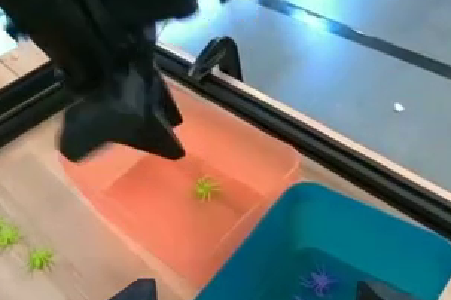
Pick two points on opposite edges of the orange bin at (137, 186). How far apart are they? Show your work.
Physical size ≈ 14.6 cm
Edge pixels: (123, 231), (226, 112)
Apparent size = √((226 - 123)² + (231 - 112)²) = 157 px
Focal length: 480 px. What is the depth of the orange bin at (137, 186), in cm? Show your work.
Depth = focal length × physical size / apparent size = 480 × 14.6 / 157 = 44.6 cm
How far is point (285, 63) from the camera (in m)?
2.02
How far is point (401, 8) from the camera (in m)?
2.16
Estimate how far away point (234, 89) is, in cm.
53.1
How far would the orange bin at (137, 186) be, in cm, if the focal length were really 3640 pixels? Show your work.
Depth = focal length × physical size / apparent size = 3640 × 14.6 / 157 = 338.5 cm
